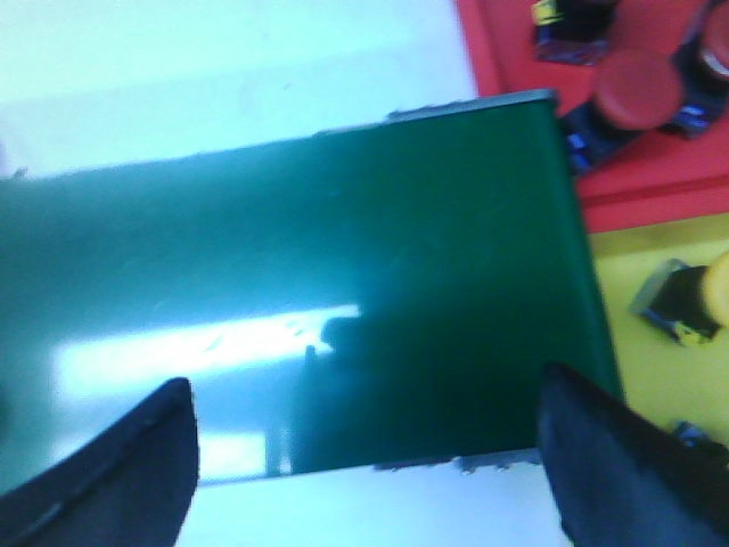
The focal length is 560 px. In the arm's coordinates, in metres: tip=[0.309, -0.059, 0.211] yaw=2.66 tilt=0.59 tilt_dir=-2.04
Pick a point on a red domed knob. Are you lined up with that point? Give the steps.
Red domed knob: pixel (639, 90)
Where the gripper would land: (375, 403)
Offset right in the image ≈ 0.118 m
Offset up in the image ≈ 0.130 m
Image right, in the arm's axes = (cos(yaw), sin(yaw)) = (cos(2.66), sin(2.66)) = (-0.886, 0.463)
Image up, in the arm's axes = (-sin(yaw), cos(yaw)) = (-0.463, -0.886)
Move = offset right × image right + offset up × image up = 0.118 × (-0.886, 0.463) + 0.130 × (-0.463, -0.886) = (-0.165, -0.061) m
Goal = tip + move = (0.309, -0.059) + (-0.165, -0.061) = (0.144, -0.120) m
Distance to move = √((-0.165)² + (-0.061)²) = 0.176 m
Lined up (within 0.02 m)? 0.176 ≥ 0.02, so no
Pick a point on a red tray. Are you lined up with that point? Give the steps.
Red tray: pixel (666, 177)
Where the gripper would land: (375, 403)
Offset right in the image ≈ 0.166 m
Offset up in the image ≈ 0.119 m
Image right, in the arm's axes = (cos(yaw), sin(yaw)) = (cos(2.66), sin(2.66)) = (-0.886, 0.463)
Image up, in the arm's axes = (-sin(yaw), cos(yaw)) = (-0.463, -0.886)
Move = offset right × image right + offset up × image up = 0.166 × (-0.886, 0.463) + 0.119 × (-0.463, -0.886) = (-0.202, -0.029) m
Goal = tip + move = (0.309, -0.059) + (-0.202, -0.029) = (0.107, -0.088) m
Distance to move = √((-0.202)² + (-0.029)²) = 0.204 m
Lined up (within 0.02 m)? 0.204 ≥ 0.02, so no
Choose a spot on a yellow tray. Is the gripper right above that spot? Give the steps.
Yellow tray: pixel (674, 382)
Where the gripper would land: (375, 403)
Offset right in the image ≈ 0.159 m
Offset up in the image ≈ 0.007 m
Image right, in the arm's axes = (cos(yaw), sin(yaw)) = (cos(2.66), sin(2.66)) = (-0.886, 0.463)
Image up, in the arm's axes = (-sin(yaw), cos(yaw)) = (-0.463, -0.886)
Move = offset right × image right + offset up × image up = 0.159 × (-0.886, 0.463) + 0.007 × (-0.463, -0.886) = (-0.144, 0.067) m
Goal = tip + move = (0.309, -0.059) + (-0.144, 0.067) = (0.165, 0.008) m
Distance to move = √((-0.144)² + 0.067²) = 0.159 m
Lined up (within 0.02 m)? 0.159 ≥ 0.02, so no
